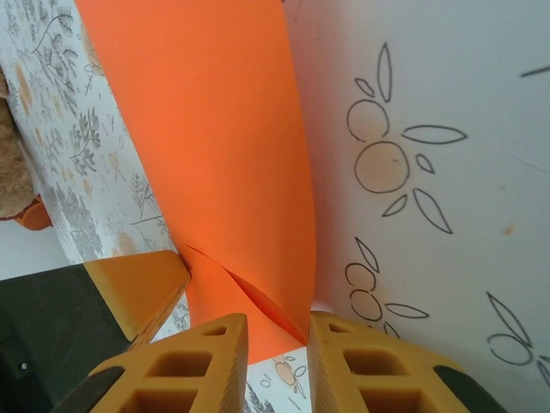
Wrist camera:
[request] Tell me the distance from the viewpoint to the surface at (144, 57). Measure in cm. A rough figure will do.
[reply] 11 centimeters
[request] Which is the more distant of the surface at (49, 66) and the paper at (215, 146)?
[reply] The surface at (49, 66)
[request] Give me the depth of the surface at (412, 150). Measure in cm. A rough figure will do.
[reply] 6 centimeters
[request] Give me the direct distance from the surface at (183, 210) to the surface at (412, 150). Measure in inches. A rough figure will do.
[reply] 4 inches
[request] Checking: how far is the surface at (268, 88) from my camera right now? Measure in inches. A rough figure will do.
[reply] 3 inches
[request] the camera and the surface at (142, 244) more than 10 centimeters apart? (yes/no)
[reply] Yes
